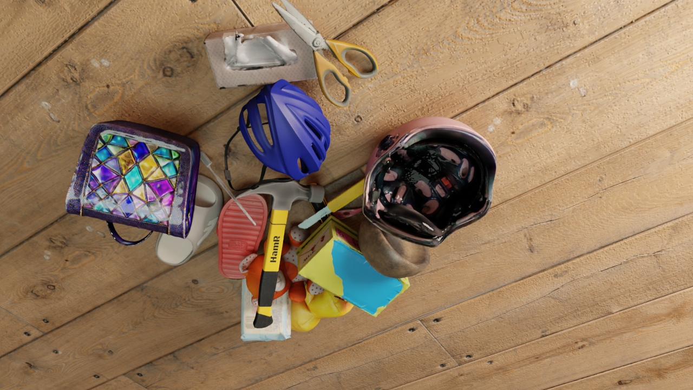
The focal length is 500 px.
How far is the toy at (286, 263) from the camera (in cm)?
108.1
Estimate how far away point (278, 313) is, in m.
1.120
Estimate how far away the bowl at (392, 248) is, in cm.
100.9
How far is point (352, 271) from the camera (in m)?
1.008
